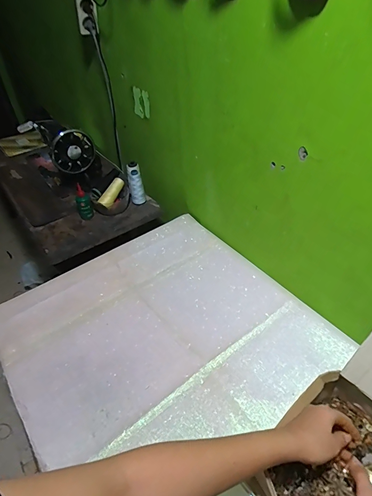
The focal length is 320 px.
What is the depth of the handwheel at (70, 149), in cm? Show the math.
Edges: (50, 152), (96, 152)
Real size: about 14.2 cm
Apparent size = 96 - 50 = 46 px
Distance = focal length * real size / apparent size = 320 * 14.2 / 46 = 98.8 cm
